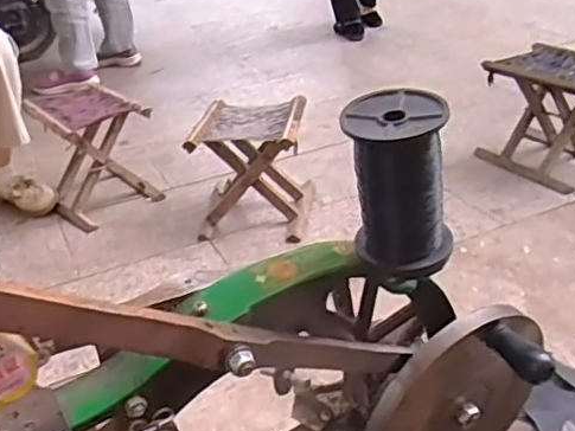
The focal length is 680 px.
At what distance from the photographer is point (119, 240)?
1.585 m

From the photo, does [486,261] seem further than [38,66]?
No

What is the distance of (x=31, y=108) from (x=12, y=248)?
341 millimetres

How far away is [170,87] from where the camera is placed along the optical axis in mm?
2323

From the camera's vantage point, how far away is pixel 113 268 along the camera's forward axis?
1.480 m

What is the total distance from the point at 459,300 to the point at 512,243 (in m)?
0.234

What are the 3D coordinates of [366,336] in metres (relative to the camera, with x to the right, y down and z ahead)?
(0.054, 0.083, 0.476)

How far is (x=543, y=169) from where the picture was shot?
164.8 cm

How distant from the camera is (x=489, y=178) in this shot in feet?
5.335

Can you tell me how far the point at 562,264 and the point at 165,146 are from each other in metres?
1.129

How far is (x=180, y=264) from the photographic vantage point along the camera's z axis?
1.471m

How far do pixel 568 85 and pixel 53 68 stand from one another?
1.733 m

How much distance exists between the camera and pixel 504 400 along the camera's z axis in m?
0.532

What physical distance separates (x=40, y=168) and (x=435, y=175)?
66.58 inches

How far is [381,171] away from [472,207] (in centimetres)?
118.5

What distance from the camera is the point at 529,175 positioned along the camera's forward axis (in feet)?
5.377

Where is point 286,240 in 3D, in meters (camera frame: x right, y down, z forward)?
(-0.003, 0.057, 1.542)

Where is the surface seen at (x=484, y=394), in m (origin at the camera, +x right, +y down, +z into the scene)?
(0.147, 0.134, 0.527)

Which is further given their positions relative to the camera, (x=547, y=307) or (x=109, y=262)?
(x=109, y=262)

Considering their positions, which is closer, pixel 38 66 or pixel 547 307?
pixel 547 307

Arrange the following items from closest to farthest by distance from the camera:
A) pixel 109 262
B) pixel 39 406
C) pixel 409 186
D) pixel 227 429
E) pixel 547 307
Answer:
pixel 39 406 → pixel 409 186 → pixel 227 429 → pixel 547 307 → pixel 109 262

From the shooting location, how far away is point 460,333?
484 millimetres

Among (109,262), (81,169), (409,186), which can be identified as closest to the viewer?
(409,186)
